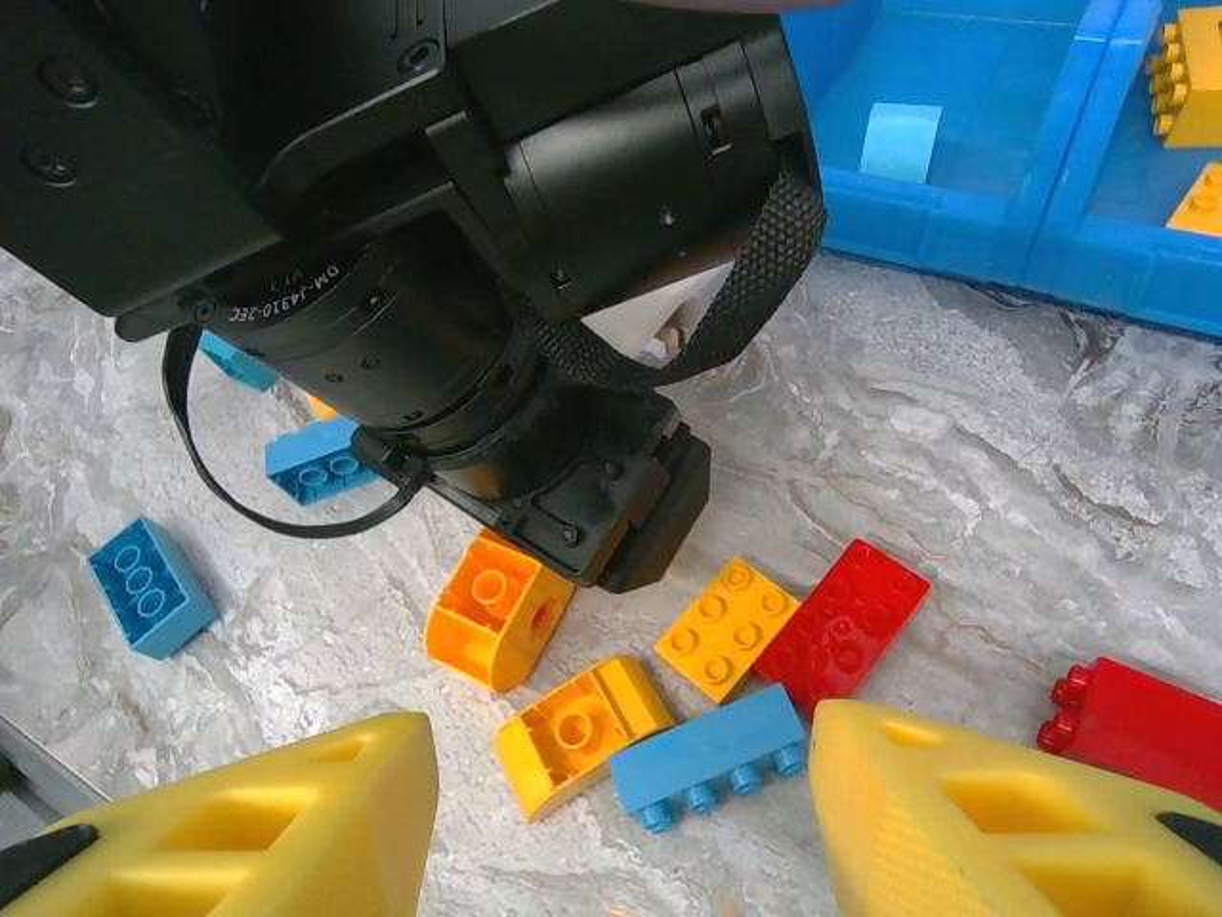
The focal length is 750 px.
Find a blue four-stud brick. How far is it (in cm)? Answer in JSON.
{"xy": [711, 757], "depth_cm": 24.0}
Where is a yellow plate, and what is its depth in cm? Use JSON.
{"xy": [728, 627], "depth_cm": 27.2}
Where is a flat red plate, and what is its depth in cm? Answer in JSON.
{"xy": [846, 621], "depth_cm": 26.5}
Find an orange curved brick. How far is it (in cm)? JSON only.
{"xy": [497, 608], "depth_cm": 27.7}
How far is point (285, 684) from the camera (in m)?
0.320
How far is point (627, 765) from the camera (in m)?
0.244
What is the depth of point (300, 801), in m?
0.070
